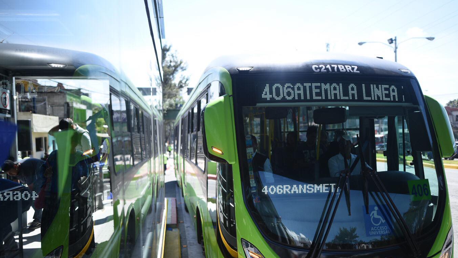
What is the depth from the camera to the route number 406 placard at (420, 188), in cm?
402.7
